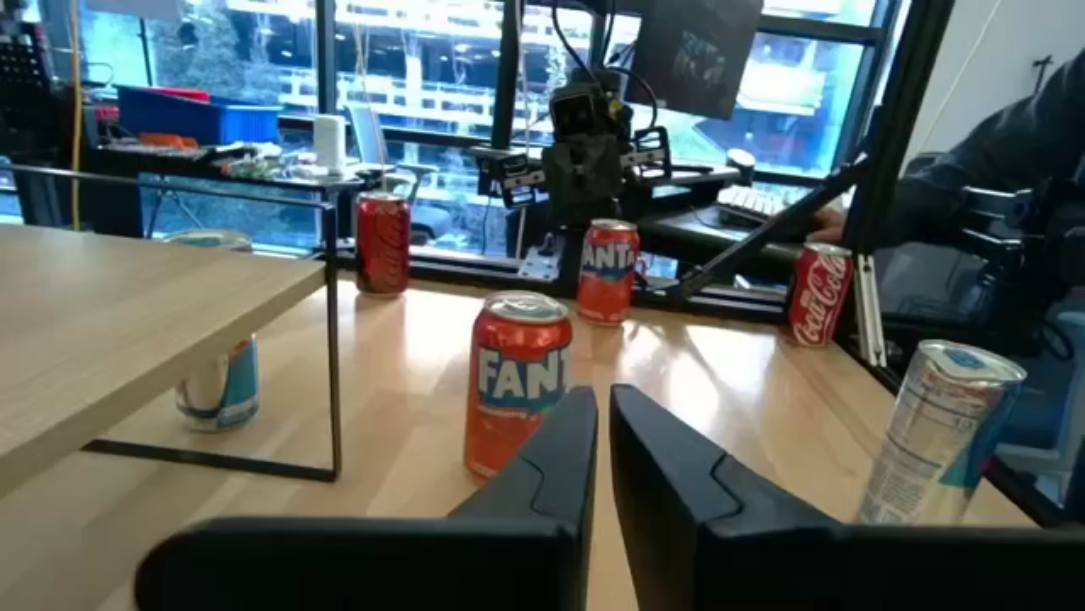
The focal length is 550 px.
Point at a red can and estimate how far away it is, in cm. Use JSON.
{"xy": [819, 280], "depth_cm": 65.6}
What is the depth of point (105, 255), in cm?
27.4
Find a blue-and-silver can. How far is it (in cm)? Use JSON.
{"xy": [216, 391], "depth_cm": 37.9}
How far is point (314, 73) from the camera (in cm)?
302.7
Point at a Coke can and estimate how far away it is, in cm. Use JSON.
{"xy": [382, 236], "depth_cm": 65.6}
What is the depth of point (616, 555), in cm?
32.1
